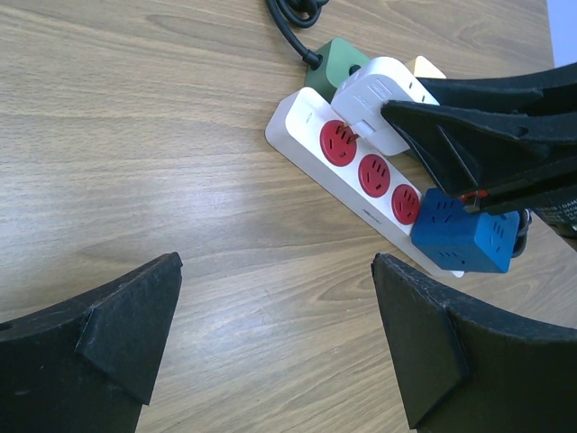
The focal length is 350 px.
### Is the plug at 379,99 located at the right of the gripper, in this picture?
Yes

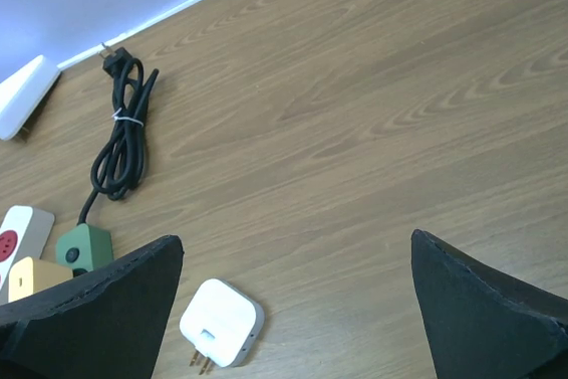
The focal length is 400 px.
### Is the plug located at the right of the gripper, in this picture?
No

